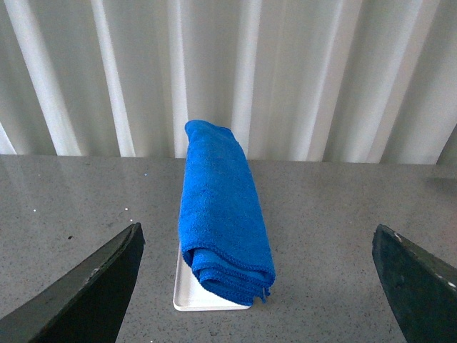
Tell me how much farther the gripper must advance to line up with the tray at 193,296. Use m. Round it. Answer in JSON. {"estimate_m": 0.18}
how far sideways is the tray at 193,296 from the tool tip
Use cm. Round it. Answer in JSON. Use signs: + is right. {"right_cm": -6}
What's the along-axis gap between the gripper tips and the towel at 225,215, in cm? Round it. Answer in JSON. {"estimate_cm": 18}
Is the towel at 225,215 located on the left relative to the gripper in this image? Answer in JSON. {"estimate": true}
